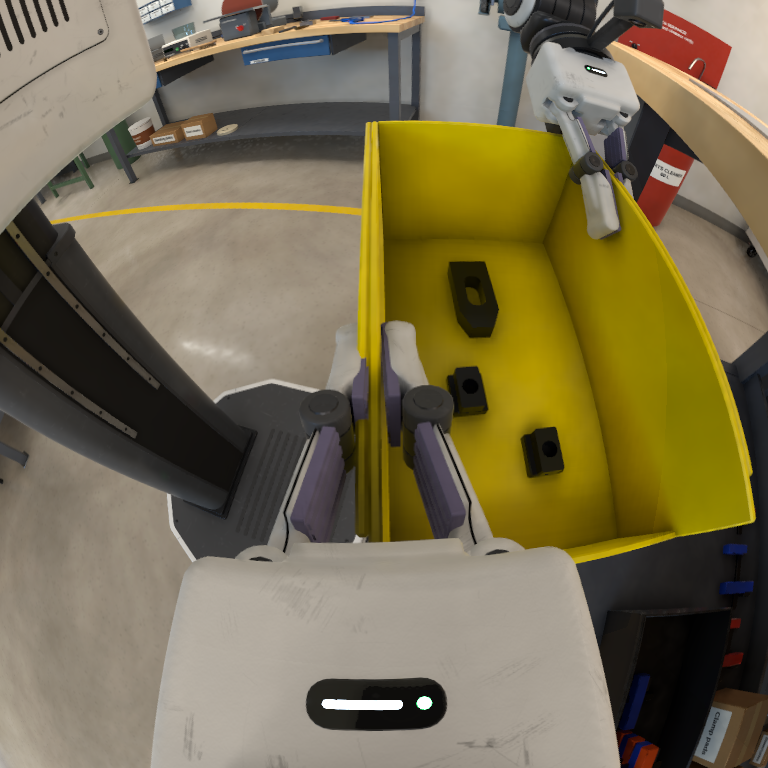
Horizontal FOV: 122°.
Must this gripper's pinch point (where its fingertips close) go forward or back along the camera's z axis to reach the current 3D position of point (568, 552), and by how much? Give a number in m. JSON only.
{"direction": "forward", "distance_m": 0.025}

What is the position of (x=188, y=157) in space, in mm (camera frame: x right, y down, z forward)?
(-1589, -1841, 2219)

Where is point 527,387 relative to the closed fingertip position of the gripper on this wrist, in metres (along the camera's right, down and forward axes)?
(0.103, 0.008, 0.103)

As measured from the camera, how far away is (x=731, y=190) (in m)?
0.134

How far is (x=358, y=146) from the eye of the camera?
2.045 meters

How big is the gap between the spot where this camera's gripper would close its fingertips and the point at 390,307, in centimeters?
14.5

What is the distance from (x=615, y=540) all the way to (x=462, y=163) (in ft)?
0.921

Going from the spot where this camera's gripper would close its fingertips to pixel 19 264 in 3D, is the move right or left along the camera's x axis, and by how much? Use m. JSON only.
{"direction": "left", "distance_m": 0.371}

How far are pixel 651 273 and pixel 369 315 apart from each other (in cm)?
16.2

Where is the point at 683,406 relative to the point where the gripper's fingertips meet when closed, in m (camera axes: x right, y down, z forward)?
(0.154, 0.017, 0.002)

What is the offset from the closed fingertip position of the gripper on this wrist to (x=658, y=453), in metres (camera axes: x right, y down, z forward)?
(0.156, 0.045, 0.021)

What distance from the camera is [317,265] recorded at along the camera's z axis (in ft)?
4.888

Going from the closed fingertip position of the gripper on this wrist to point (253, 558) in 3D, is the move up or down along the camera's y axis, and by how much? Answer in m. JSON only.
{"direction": "down", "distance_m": 0.042}

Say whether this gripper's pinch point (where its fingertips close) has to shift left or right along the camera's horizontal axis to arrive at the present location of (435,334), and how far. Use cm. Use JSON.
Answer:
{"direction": "right", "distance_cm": 4.0}

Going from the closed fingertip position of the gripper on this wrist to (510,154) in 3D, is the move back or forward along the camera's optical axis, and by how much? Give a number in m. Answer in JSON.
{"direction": "forward", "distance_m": 0.084}

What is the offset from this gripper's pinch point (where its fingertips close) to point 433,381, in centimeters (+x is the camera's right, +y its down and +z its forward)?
(3.6, 0.4, 10.7)

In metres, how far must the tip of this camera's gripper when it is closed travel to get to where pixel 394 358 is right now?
0.019

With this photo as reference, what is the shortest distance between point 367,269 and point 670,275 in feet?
0.514

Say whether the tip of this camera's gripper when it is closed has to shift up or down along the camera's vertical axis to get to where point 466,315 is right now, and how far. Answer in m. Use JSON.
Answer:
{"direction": "up", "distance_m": 0.043}

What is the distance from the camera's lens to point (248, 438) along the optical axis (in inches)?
33.24
